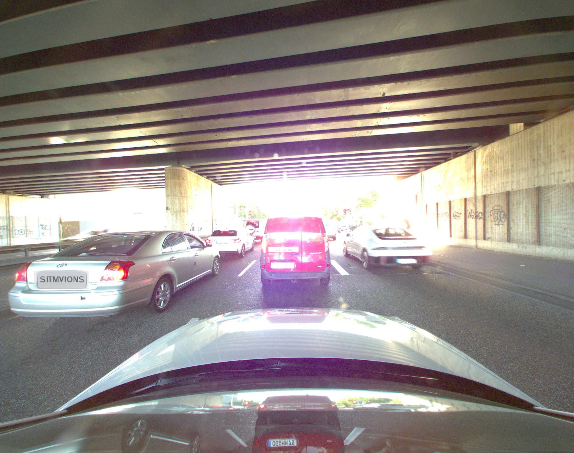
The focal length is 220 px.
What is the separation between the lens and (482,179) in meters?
9.64

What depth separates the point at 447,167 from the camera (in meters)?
11.8

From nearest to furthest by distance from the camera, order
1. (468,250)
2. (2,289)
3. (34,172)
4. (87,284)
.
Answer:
(87,284), (2,289), (468,250), (34,172)

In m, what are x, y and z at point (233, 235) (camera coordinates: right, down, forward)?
(-2.46, 0.40, 10.18)

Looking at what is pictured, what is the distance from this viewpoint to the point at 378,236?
686 cm

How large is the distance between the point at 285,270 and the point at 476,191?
10.4 m

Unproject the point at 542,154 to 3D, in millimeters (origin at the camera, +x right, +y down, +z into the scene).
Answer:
(8702, -2417, 7185)

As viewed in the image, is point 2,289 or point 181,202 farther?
point 181,202

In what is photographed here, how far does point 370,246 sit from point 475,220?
23.1 ft

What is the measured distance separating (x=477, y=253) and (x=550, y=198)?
2764 millimetres

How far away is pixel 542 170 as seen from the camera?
720 cm

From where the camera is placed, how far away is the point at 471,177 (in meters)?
10.2

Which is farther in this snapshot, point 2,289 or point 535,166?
point 535,166

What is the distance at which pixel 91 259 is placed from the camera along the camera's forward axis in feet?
10.6

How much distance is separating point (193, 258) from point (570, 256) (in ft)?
36.2

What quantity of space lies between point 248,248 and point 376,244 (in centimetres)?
710

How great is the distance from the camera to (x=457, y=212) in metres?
11.2

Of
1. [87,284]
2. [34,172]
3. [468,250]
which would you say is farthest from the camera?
[34,172]

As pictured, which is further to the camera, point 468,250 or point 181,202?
point 181,202

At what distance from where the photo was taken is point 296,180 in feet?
62.4

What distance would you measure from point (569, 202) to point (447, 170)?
5816 mm

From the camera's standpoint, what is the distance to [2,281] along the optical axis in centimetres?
578

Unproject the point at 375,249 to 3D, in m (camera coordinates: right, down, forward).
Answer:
(2.71, 0.69, 6.57)
